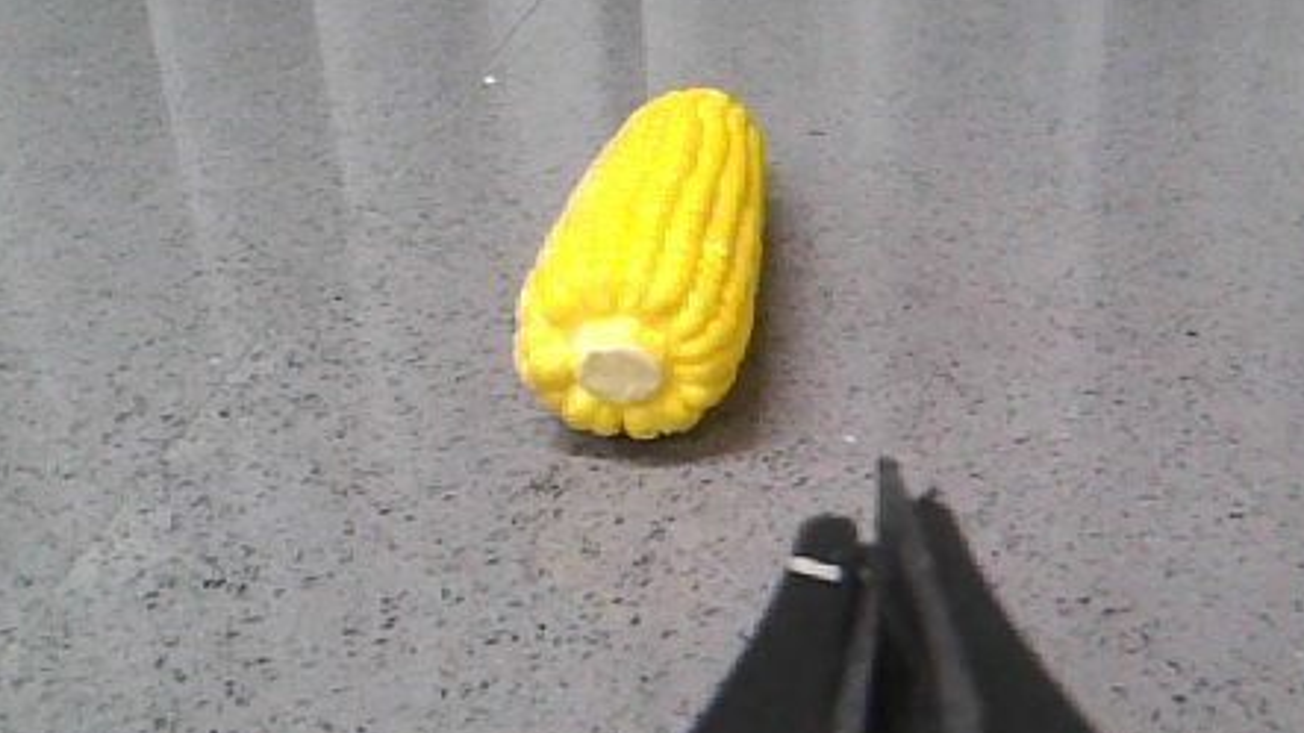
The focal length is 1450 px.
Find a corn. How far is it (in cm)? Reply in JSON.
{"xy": [640, 287], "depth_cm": 30.5}
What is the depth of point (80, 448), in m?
0.317
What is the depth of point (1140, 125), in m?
0.524
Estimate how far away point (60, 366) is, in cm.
35.2
